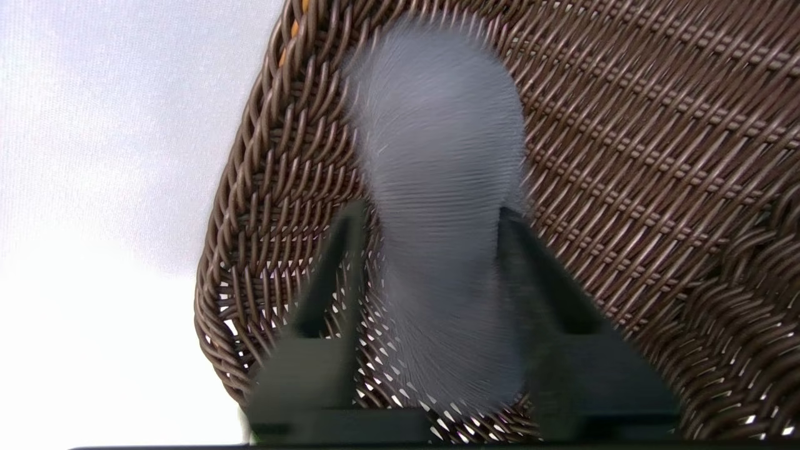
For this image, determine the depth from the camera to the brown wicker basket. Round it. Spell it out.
sixteen centimetres
